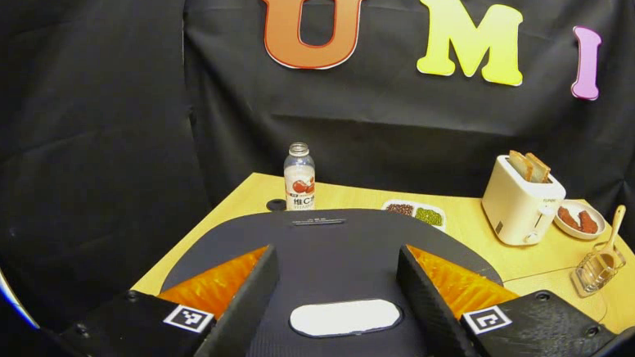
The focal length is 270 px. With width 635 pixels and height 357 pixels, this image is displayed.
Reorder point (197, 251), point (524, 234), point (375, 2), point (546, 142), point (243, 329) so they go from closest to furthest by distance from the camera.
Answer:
point (243, 329), point (197, 251), point (524, 234), point (375, 2), point (546, 142)

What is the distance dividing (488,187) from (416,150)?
0.25 meters

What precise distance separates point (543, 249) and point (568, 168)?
20.47 inches

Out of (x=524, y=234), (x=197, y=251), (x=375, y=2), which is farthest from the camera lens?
(x=375, y=2)

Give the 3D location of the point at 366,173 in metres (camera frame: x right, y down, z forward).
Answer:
(0.147, -0.017, 0.783)

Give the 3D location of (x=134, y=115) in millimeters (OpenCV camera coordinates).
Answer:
(-519, -175, 577)

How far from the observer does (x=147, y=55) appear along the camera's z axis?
21.16 inches

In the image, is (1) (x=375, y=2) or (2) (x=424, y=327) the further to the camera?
(1) (x=375, y=2)

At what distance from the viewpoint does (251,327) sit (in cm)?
10.0

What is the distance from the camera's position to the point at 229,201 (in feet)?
2.04

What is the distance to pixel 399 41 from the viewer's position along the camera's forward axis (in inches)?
23.05

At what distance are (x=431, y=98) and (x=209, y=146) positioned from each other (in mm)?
716

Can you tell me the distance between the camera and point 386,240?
0.616ft

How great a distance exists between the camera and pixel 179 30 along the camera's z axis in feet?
1.91

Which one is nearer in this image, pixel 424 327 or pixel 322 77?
pixel 424 327

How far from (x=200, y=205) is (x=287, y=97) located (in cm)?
52.1

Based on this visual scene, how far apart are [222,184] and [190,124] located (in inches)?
10.49

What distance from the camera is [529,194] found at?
1.219ft

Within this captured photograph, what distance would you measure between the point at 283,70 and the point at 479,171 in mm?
695

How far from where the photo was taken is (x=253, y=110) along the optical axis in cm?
72.9

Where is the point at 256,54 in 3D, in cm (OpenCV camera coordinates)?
(-18.5, -39.1, 65.1)

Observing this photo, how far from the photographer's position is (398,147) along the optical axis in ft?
2.38

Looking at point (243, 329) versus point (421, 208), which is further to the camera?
point (421, 208)
